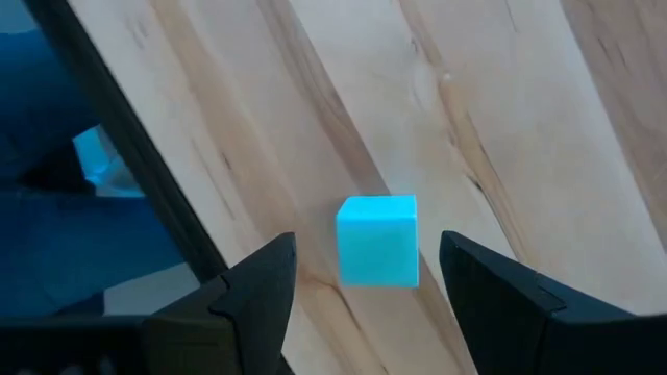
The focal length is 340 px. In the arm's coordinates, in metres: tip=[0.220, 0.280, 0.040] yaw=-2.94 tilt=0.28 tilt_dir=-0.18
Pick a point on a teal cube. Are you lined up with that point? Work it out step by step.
Teal cube: at (377, 240)
Spot straight below the gripper: (380, 227)
Error right in the picture: about -0.001 m
Error up in the picture: about -0.005 m
Picture right, in the arm's axes = (cos(yaw), sin(yaw)) = (cos(-2.94), sin(-2.94)) = (-0.980, -0.200)
Picture up, in the arm's axes = (-sin(yaw), cos(yaw)) = (0.200, -0.980)
Move = error right * picture right + error up * picture up = -0.001 * (-0.980, -0.200) + (-0.005) * (0.200, -0.980) = (0.000, 0.005) m
New position = tip + move = (0.220, 0.280) + (0.000, 0.005) = (0.220, 0.285) m
Distance to move = sqrt(0.000^2 + 0.005^2) = 0.005 m
Lined up (within 0.02 m)? 0.005 < 0.02, so yes
